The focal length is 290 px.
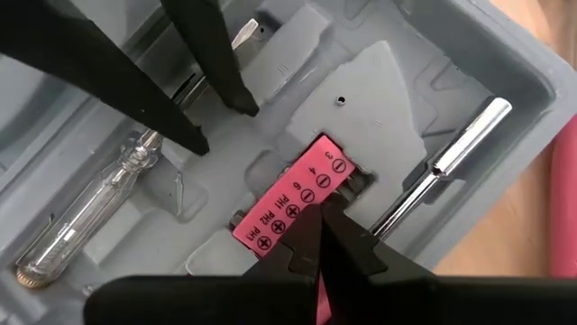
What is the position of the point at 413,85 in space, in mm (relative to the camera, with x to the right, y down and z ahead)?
(46, -29, 107)

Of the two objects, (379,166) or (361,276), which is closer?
(361,276)

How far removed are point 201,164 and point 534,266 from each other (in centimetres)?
12.4

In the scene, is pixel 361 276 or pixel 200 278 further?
pixel 361 276

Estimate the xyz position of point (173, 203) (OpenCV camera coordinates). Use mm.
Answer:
(-46, 16, 115)

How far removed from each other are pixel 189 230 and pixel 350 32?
0.097 metres

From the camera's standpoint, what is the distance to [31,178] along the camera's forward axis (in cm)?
10.6

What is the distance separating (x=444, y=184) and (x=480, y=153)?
0.056 feet

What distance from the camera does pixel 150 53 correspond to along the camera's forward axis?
0.100 meters

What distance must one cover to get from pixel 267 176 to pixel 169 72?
52 millimetres

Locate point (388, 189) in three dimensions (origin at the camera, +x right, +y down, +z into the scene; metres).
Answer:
(0.035, 0.009, 0.103)

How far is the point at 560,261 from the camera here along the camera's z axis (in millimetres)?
99

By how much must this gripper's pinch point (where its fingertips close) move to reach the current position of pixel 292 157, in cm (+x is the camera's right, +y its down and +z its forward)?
(-0.9, -2.1, 0.1)

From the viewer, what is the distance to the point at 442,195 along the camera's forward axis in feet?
0.333

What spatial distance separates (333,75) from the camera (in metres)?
0.106

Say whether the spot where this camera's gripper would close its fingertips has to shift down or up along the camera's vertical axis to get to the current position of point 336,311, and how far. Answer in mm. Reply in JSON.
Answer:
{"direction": "down", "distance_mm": 22}

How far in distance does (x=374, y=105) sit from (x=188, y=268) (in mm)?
93

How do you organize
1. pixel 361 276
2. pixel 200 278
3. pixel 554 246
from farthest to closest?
pixel 554 246 → pixel 361 276 → pixel 200 278

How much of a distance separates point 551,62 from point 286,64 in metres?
0.086

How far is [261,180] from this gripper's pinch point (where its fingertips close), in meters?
0.024

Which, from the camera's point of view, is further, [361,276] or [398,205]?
[398,205]

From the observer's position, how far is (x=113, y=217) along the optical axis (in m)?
0.115

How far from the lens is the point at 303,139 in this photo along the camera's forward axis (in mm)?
106

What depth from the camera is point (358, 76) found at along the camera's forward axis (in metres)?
0.105

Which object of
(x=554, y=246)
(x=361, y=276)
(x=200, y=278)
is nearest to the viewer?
(x=200, y=278)

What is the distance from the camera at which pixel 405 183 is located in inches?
4.14

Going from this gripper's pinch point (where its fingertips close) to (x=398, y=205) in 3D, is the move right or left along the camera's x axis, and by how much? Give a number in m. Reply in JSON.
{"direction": "right", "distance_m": 0.028}
